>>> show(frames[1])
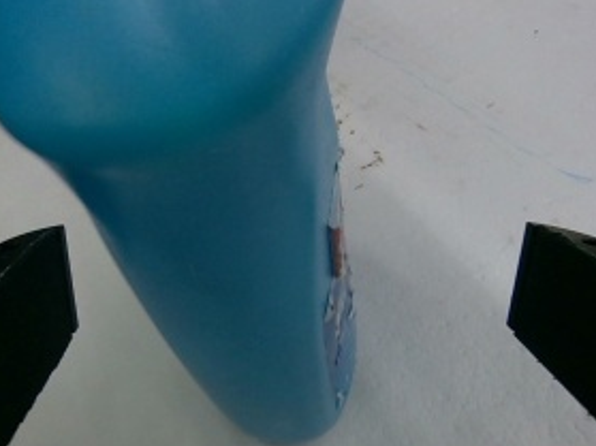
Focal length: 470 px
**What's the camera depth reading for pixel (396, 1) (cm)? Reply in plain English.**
Somewhere near 32.8 cm.

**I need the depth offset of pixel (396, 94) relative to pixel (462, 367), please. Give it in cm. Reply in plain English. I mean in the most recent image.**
It's 8.9 cm deeper.

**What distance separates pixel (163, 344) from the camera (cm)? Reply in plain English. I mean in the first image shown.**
Depth: 19.9 cm.

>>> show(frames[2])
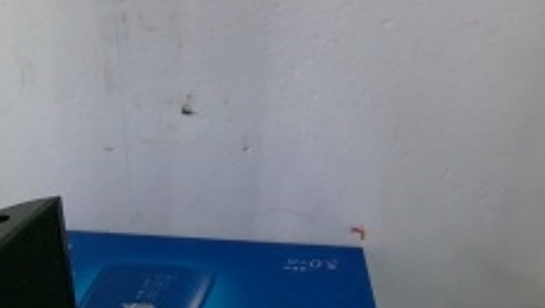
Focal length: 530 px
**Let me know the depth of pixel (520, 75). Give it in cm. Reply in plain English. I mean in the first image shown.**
Looks like 27.3 cm.

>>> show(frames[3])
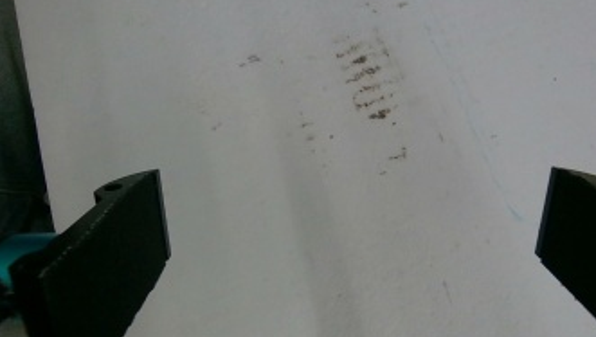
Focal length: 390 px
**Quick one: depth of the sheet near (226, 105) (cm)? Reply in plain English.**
It's 28.9 cm away.

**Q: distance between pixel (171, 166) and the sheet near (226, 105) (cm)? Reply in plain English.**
They're about 5.9 cm apart.

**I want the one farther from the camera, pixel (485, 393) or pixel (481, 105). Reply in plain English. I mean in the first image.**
My answer is pixel (481, 105).

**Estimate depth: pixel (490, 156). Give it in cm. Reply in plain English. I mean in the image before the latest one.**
Around 33.2 cm.

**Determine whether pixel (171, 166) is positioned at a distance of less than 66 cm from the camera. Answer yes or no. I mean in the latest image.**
Yes

